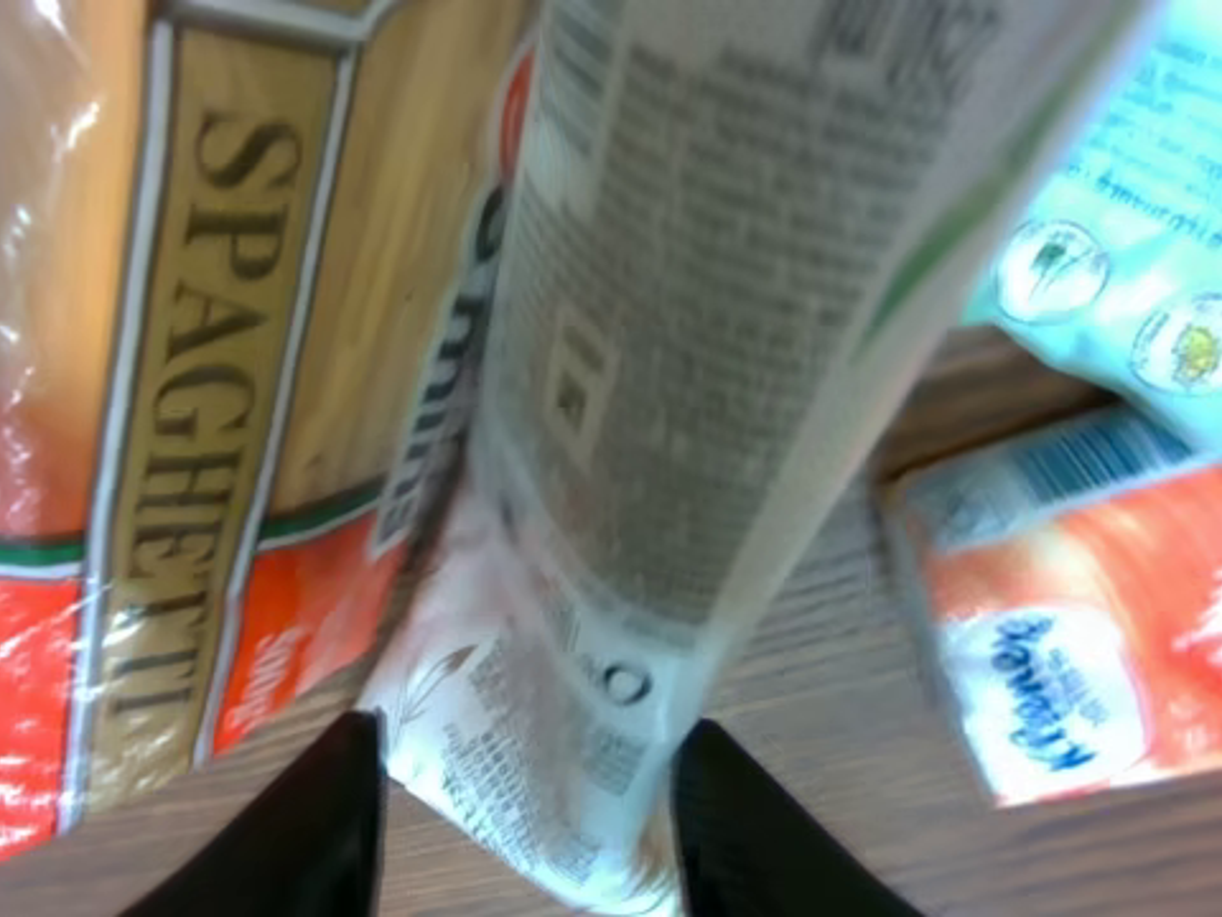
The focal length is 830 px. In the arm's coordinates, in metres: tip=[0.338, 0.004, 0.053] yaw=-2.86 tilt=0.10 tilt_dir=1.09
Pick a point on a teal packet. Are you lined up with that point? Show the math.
Teal packet: pixel (1169, 278)
Going straight down, the gripper lands at: (556, 491)
Error right in the image ~ 0.071 m
Error up in the image ~ 0.049 m
Image right, in the arm's axes = (cos(yaw), sin(yaw)) = (cos(-2.86), sin(-2.86)) = (-0.961, -0.278)
Image up, in the arm's axes = (-sin(yaw), cos(yaw)) = (0.278, -0.961)
Move = error right * image right + error up * image up = 0.071 * (-0.961, -0.278) + 0.049 * (0.278, -0.961) = (-0.055, -0.067) m
Target = tip + move = (0.338, 0.004) + (-0.055, -0.067) = (0.283, -0.063) m
Length of the move = sqrt((-0.055)**2 + (-0.067)**2) = 0.087 m
Lined up (within 0.02 m)? 0.087 >= 0.02, so no
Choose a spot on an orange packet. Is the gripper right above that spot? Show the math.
Orange packet: pixel (1136, 587)
Going straight down, the gripper lands at: (556, 491)
Error right in the image ~ 0.083 m
Error up in the image ~ 0.005 m (as if seen from straight overhead; perspective puts the point's pixel below the landing spot)
Image right, in the arm's axes = (cos(yaw), sin(yaw)) = (cos(-2.86), sin(-2.86)) = (-0.961, -0.278)
Image up, in the arm's axes = (-sin(yaw), cos(yaw)) = (0.278, -0.961)
Move = error right * image right + error up * image up = 0.083 * (-0.961, -0.278) + 0.005 * (0.278, -0.961) = (-0.078, -0.028) m
Target = tip + move = (0.338, 0.004) + (-0.078, -0.028) = (0.260, -0.024) m
Length of the move = sqrt((-0.078)**2 + (-0.028)**2) = 0.083 m
Lined up (within 0.02 m)? 0.083 >= 0.02, so no
